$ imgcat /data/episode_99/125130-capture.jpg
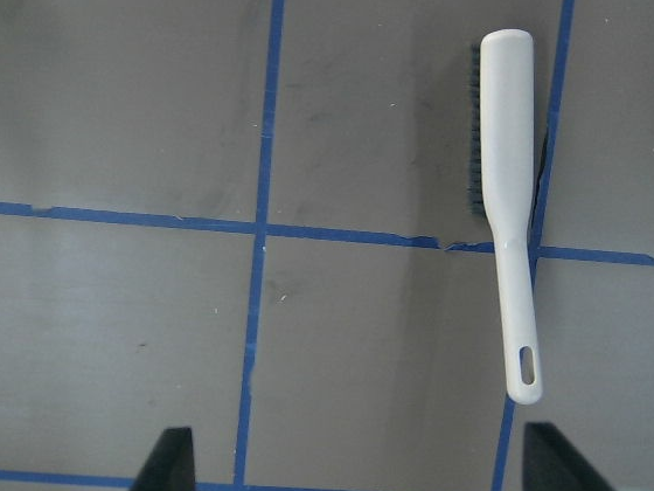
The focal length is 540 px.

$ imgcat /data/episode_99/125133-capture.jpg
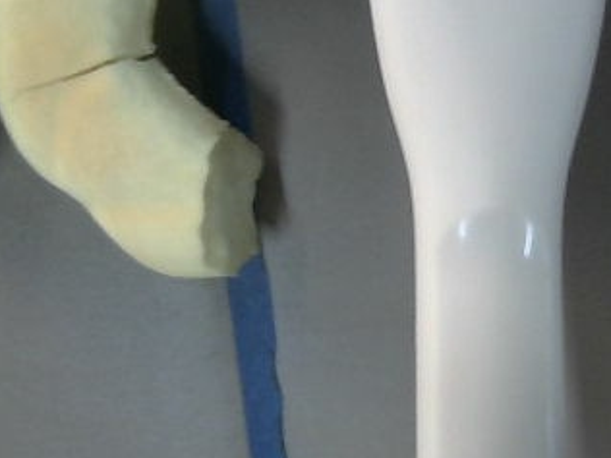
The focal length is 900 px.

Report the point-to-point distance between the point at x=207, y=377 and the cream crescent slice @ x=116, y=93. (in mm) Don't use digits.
seventy-four millimetres
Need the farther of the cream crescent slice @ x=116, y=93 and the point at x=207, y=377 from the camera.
the point at x=207, y=377
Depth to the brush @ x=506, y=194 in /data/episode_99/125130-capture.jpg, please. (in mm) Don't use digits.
four hundred fourteen millimetres
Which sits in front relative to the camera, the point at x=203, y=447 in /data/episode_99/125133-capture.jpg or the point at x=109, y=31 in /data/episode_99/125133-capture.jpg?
the point at x=109, y=31 in /data/episode_99/125133-capture.jpg
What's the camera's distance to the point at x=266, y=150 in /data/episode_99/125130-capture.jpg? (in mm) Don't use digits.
four hundred forty-eight millimetres
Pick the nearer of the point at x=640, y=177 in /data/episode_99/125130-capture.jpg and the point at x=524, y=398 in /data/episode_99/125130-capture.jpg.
the point at x=524, y=398 in /data/episode_99/125130-capture.jpg
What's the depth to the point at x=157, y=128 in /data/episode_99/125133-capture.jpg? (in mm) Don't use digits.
one hundred seventy-seven millimetres
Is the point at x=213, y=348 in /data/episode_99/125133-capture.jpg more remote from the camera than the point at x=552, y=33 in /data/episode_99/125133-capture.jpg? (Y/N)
Y
